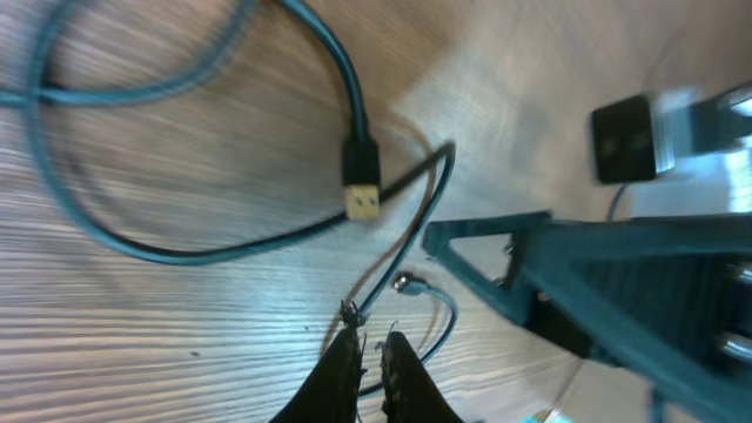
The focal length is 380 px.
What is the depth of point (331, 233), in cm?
22.1
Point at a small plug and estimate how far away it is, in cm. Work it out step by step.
Pixel: (361, 169)
Edge pixels: (361, 142), (361, 219)
Span in pixels = 219 − 142 = 77 px
Real span ≈ 4.1 cm
Depth = focal length × real span / span in pixels = 380 × 4.1 / 77 = 20.2 cm
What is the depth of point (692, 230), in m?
0.106
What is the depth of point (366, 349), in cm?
30.1
